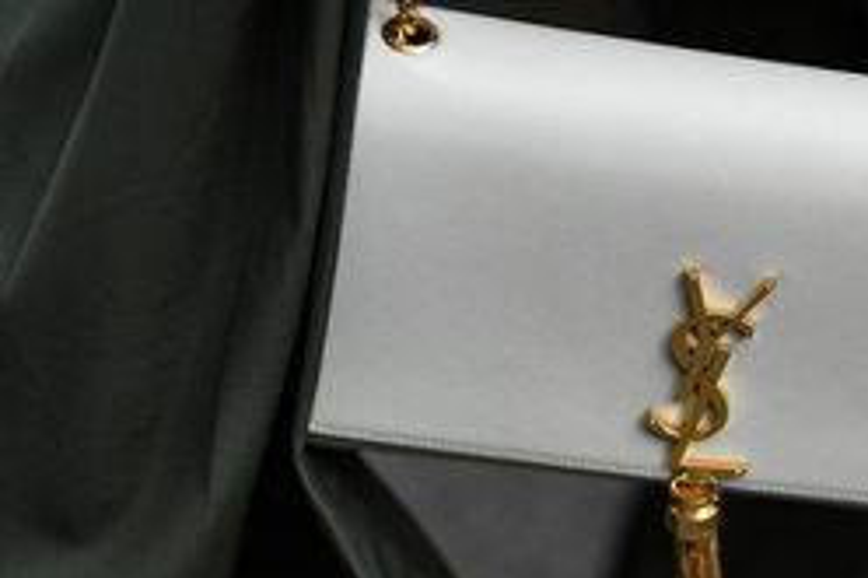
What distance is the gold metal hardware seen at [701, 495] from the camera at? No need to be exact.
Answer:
104 cm.
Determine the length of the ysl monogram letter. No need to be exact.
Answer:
6 cm.
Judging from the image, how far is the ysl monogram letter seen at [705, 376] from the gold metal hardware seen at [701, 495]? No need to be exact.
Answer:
4 cm.
